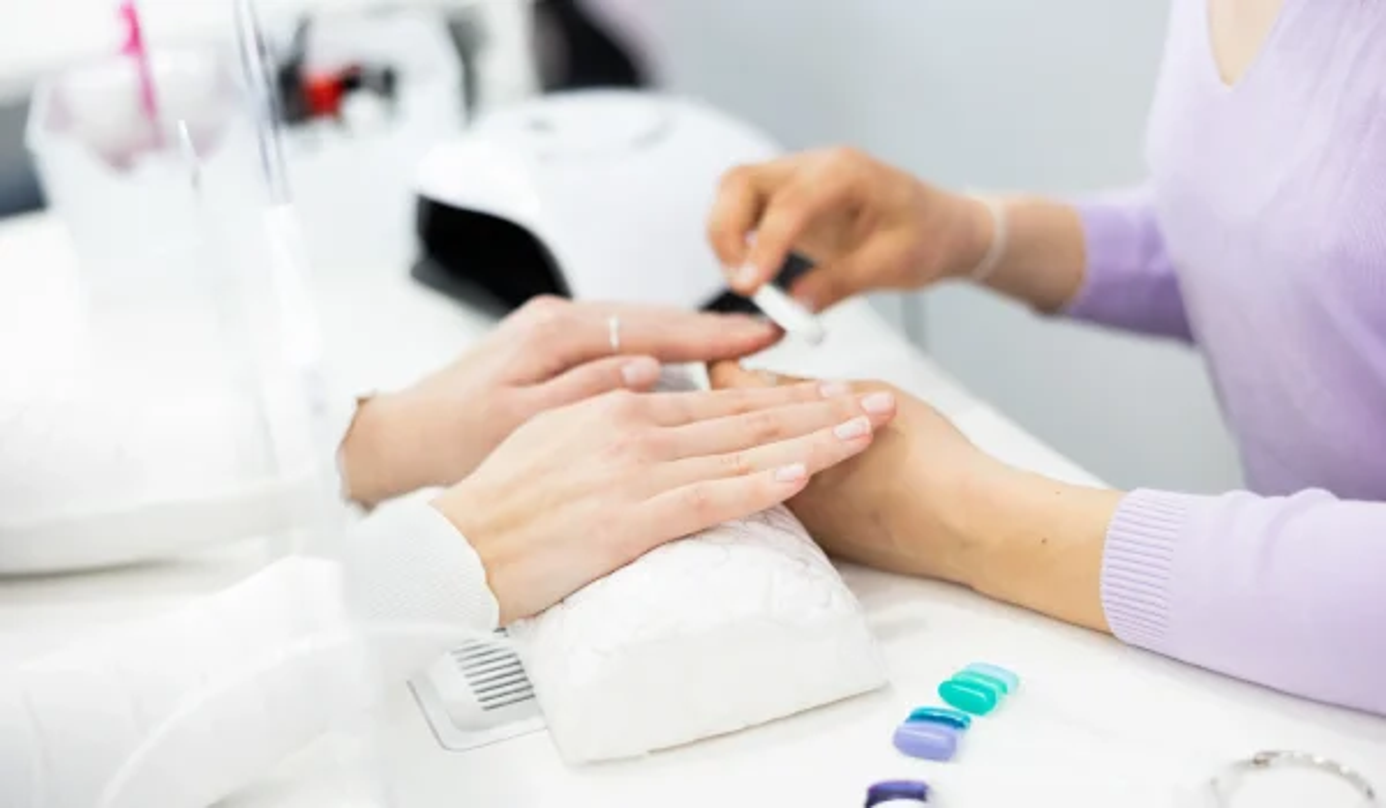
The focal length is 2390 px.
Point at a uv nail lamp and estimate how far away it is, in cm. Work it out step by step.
Location: (585, 202)
Edges: (419, 215), (775, 151)
Size in the image = √((775 − 419)² + (215 − 151)²) = 362 px
Real size ≈ 22.4 cm
Depth = focal length × real size / size in the image = 2390 × 22.4 / 362 = 147.9 cm
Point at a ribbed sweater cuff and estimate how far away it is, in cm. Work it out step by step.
Location: (1142, 566)
Edges: (1133, 642), (1153, 492)
Size in the image = √((1153 − 1133)² + (642 − 492)²) = 151 px
Real size ≈ 6.9 cm
Depth = focal length × real size / size in the image = 2390 × 6.9 / 151 = 109.2 cm
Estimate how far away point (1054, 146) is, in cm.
174.1
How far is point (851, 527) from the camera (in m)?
1.170
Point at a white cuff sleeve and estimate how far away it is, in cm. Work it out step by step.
Location: (416, 582)
Edges: (382, 509), (446, 649)
Size in the image = √((446 − 382)² + (649 − 509)²) = 154 px
Real size ≈ 7.2 cm
Depth = focal length × real size / size in the image = 2390 × 7.2 / 154 = 111.7 cm
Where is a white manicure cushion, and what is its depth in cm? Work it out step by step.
Location: (701, 642)
Edges: (534, 684), (853, 601)
Size in the image = √((853 − 534)² + (684 − 601)²) = 330 px
Real size ≈ 14.7 cm
Depth = focal length × real size / size in the image = 2390 × 14.7 / 330 = 106.5 cm
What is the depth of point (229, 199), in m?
1.424
